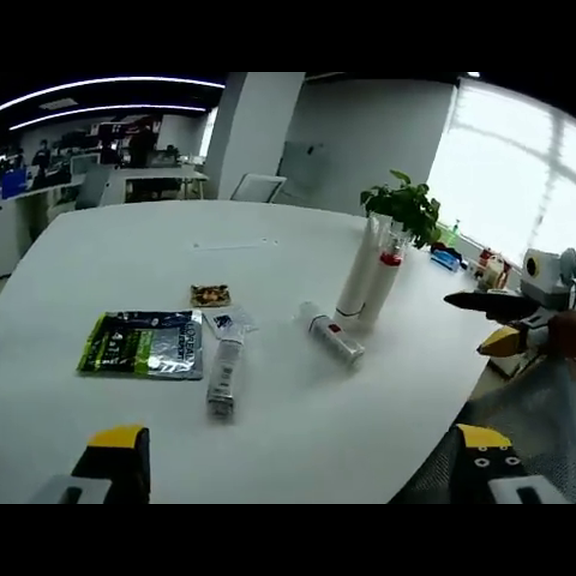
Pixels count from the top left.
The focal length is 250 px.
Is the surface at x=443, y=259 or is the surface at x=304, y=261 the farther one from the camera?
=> surface at x=443, y=259
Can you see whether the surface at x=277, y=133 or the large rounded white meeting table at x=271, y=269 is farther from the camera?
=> surface at x=277, y=133
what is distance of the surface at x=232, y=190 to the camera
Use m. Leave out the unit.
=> 2.81
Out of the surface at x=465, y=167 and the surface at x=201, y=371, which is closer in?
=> surface at x=201, y=371
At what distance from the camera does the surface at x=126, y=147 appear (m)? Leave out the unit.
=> 3.53
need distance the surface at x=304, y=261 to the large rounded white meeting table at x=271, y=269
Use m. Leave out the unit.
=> 0.12
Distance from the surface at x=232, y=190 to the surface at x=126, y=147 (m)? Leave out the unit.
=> 2.96
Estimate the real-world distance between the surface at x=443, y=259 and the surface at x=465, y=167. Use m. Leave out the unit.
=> 1.63
